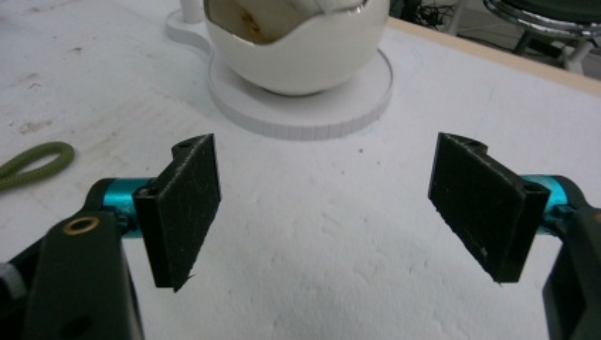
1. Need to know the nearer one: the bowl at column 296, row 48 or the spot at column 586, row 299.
the spot at column 586, row 299
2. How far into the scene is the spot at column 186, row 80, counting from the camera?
27.7 centimetres
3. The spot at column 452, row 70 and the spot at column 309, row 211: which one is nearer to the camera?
the spot at column 309, row 211
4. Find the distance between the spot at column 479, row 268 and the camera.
16.9 centimetres
